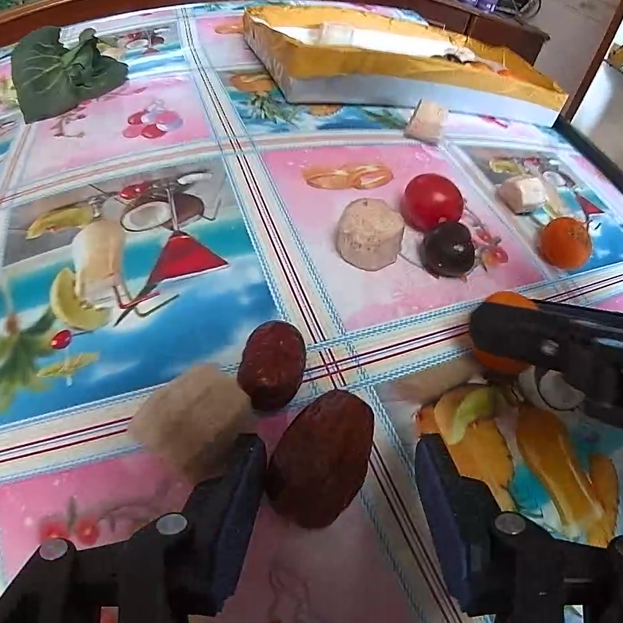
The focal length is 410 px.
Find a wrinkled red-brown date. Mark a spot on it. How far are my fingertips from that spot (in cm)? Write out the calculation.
Where the fingertips would meet: at (340, 443), depth ≈ 13.1 cm
Wrinkled red-brown date: at (320, 466), depth ≈ 10.8 cm
Forward = object depth - fingertip depth = 10.8 - 13.1 = -2.3 cm
Right of the fingertips ≈ -0.5 cm
Down from the fingertips ≈ 0.1 cm
Distance = √(forward² + right² + down²) = √((-2.3)² + (-0.5)² + 0.1²) = 2.4 cm
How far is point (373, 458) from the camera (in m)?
0.134
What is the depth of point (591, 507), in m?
0.135
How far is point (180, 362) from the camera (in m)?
0.140
